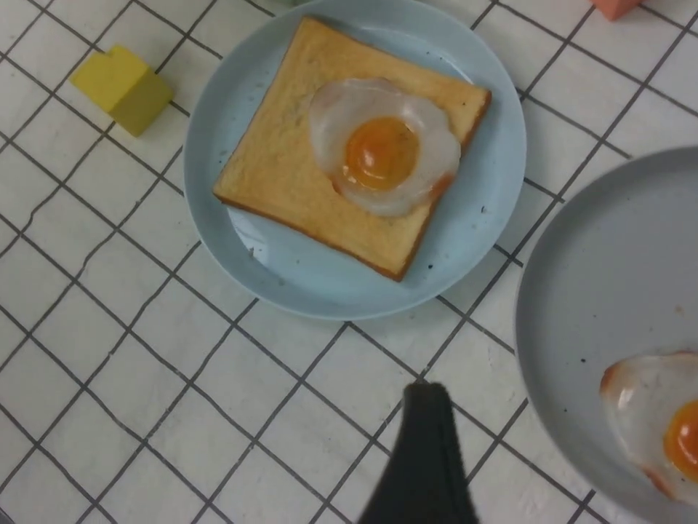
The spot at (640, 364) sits 320 mm from the camera.
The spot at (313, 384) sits 349 mm from the camera.
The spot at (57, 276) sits 388 mm from the camera.
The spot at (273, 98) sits 374 mm from the camera.
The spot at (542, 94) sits 369 mm from the camera.
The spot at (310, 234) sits 353 mm from the camera.
